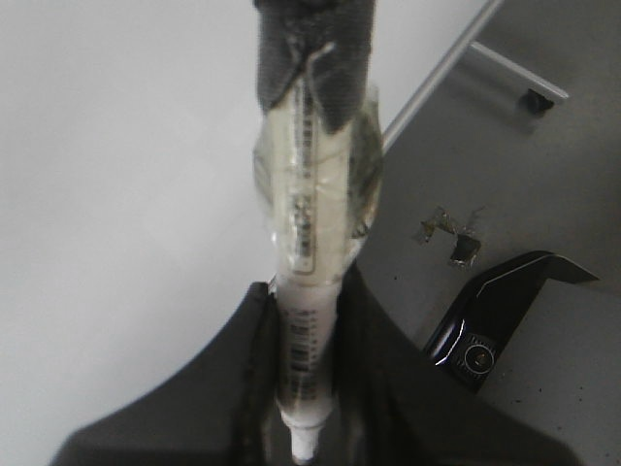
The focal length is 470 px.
[INFO] the grey counter at (564, 194) depth value: 42.9 in
[INFO] line length the grey counter at (564, 194) to the black bracket at (496, 316): 14.9 in
[INFO] the marker at (310, 242) z-depth: 3.6 in
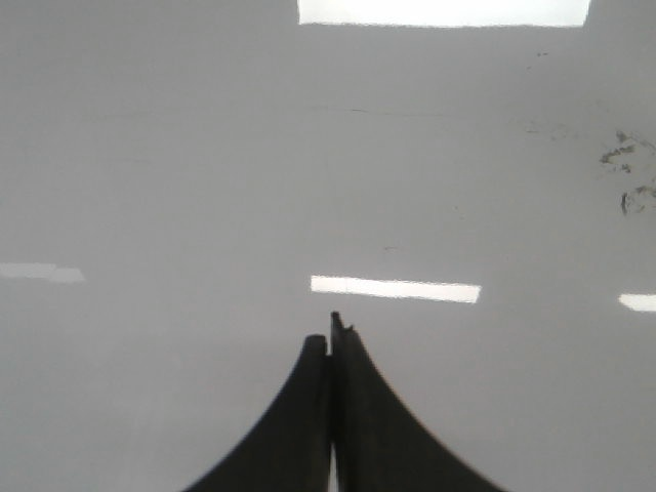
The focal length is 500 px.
[INFO] the board at (206, 154) depth value: 14.2 in
[INFO] line length the board at (206, 154) to the point at (407, 213): 5.8 in
[INFO] the point at (441, 336) z-depth: 13.0 in
